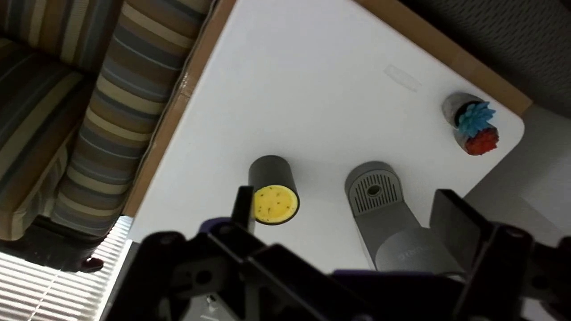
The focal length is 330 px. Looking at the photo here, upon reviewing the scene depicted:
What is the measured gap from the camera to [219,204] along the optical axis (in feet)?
2.236

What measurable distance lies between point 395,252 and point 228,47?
40.5 cm

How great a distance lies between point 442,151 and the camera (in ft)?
2.176

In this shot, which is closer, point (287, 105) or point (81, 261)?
point (287, 105)

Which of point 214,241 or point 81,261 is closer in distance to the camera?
point 214,241

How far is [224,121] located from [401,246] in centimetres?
35.8

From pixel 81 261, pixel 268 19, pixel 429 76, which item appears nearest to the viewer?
pixel 268 19

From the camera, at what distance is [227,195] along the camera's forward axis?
671mm

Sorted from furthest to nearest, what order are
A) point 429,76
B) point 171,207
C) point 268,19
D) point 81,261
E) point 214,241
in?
point 81,261, point 171,207, point 429,76, point 268,19, point 214,241

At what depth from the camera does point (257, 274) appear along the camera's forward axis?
0.090m

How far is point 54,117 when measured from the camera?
2.150ft

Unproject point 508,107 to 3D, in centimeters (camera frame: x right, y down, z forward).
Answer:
(44.1, -10.8, 64.9)

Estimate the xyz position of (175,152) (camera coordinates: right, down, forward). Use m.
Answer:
(-0.207, -0.018, 0.611)

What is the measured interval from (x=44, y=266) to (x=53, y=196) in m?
0.489

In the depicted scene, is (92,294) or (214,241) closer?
(214,241)

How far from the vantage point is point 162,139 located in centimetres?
62.8

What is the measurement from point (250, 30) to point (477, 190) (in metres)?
0.775

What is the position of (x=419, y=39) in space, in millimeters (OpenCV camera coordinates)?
(233, -213, 571)

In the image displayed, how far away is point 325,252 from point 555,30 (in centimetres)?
64.2

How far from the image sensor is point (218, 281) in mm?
116

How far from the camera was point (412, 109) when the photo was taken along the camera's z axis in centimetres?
60.9

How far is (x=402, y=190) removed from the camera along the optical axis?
0.688 m

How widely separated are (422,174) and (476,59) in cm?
23.8
